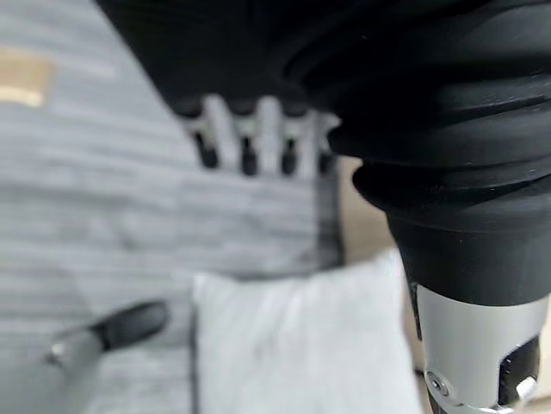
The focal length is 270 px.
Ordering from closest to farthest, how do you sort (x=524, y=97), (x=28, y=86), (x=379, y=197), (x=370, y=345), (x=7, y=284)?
(x=524, y=97) → (x=379, y=197) → (x=370, y=345) → (x=7, y=284) → (x=28, y=86)

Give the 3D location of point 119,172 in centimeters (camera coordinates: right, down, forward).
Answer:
(-35.1, -10.9, 58.5)

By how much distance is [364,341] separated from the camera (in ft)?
1.292

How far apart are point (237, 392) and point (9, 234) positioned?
1.657ft

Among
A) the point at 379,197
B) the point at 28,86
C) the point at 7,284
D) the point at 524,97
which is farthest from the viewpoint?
the point at 28,86

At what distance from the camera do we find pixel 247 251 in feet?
2.065

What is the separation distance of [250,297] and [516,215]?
1.508 feet

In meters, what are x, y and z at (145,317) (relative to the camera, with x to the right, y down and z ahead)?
(-0.269, 0.189, 0.536)

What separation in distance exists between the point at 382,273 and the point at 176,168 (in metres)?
0.493

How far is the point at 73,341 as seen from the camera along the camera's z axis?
0.487 metres

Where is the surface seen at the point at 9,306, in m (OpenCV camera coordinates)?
(-0.485, 0.150, 0.476)

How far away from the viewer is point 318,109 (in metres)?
0.078

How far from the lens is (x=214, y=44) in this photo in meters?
0.068

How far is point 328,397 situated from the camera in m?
0.390

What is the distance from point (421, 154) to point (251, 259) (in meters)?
0.582

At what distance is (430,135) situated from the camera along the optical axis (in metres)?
0.060

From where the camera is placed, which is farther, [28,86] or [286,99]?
[28,86]

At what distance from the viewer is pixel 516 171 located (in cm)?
6.3

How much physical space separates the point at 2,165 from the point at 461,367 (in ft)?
2.478

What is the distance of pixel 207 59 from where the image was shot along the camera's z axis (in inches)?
2.87

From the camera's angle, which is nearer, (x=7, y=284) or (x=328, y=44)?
(x=328, y=44)

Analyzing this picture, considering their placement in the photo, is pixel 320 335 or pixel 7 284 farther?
pixel 7 284
